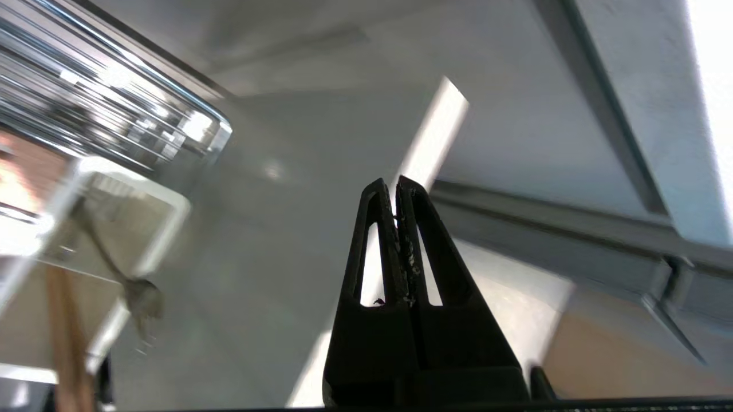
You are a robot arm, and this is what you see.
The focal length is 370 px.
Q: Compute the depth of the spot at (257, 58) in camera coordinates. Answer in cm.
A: 48.1 cm
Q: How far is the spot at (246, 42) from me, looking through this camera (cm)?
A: 44.7 cm
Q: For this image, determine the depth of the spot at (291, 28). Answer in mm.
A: 371 mm
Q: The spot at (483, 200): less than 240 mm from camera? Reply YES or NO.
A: NO
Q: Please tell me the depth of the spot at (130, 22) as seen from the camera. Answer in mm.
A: 550 mm
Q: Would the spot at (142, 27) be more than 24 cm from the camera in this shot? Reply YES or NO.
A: YES
